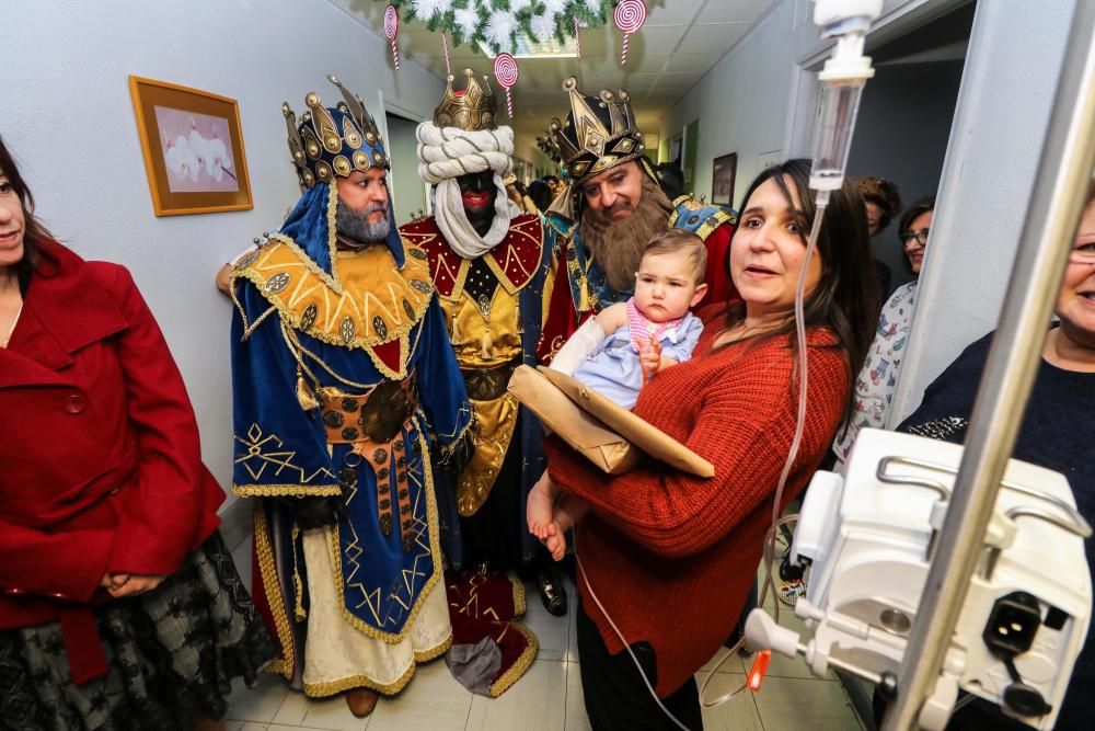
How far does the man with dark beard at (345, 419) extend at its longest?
approx. 1.64 m
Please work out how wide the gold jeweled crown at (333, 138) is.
approx. 0.23 m
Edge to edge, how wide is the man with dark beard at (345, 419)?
approx. 0.60 m
